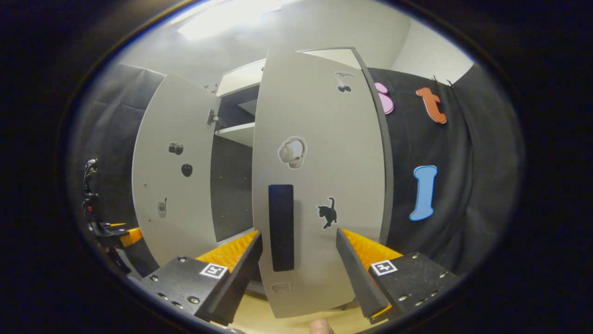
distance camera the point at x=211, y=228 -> 410 mm
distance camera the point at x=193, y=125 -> 339 mm
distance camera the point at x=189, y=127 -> 325 mm
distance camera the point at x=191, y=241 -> 318 mm
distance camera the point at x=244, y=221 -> 617 mm
